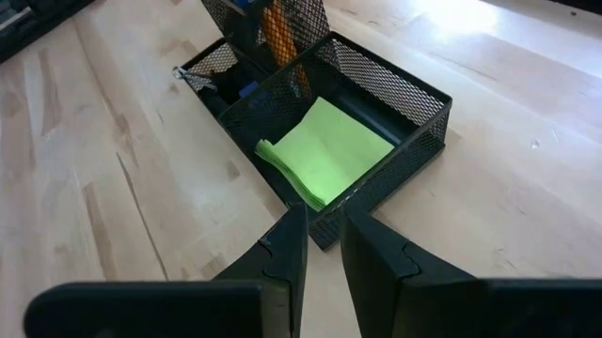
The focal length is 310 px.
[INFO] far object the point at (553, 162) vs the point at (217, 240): The point at (217, 240).
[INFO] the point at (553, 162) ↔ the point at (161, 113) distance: 32.4 centimetres.
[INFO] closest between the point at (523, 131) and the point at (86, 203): The point at (523, 131).
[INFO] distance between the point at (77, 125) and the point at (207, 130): 18.7 centimetres.
